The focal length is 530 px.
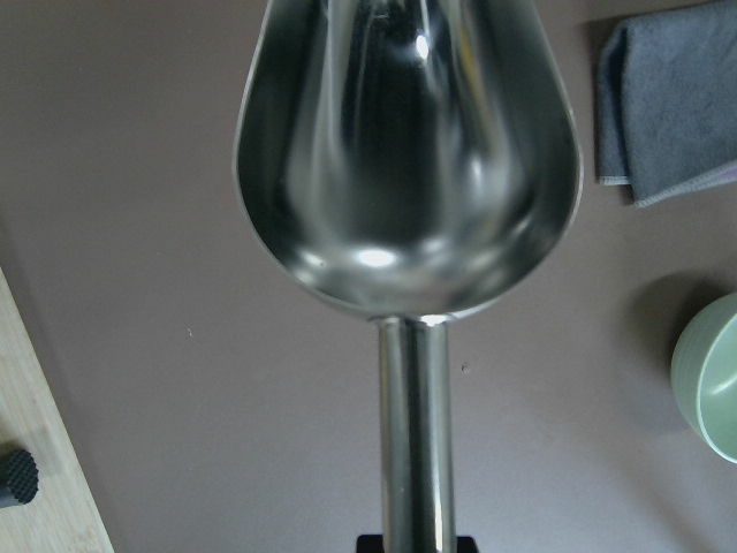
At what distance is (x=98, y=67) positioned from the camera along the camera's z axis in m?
0.31

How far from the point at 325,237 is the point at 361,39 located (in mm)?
42

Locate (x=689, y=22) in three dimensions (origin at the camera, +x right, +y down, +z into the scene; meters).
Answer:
(0.224, -0.177, 0.371)

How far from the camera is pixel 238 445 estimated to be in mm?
369

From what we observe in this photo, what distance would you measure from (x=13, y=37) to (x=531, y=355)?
1.285 feet

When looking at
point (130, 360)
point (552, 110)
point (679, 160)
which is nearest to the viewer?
point (552, 110)

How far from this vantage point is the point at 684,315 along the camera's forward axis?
42.5 cm

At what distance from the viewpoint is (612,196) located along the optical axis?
392 mm

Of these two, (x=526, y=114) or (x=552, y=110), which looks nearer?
(x=526, y=114)

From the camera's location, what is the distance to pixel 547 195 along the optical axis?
128 mm

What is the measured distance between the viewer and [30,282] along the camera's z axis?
12.75 inches

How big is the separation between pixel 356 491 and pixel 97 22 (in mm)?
350

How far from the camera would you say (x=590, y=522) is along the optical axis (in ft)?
1.46

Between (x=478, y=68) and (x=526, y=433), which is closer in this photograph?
(x=478, y=68)

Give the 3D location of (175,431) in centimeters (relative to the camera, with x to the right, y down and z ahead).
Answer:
(-13.1, 10.6, 35.9)

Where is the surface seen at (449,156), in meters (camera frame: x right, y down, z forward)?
(0.017, -0.026, 0.116)

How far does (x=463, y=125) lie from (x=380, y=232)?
0.03 meters

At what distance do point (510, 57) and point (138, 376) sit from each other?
30.4cm

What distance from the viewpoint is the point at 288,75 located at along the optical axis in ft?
0.39

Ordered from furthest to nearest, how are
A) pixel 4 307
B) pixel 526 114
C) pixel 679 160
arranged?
pixel 679 160
pixel 4 307
pixel 526 114

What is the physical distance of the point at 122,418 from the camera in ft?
1.15

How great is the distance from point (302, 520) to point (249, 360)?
0.13 meters

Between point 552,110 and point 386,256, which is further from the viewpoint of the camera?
point 552,110
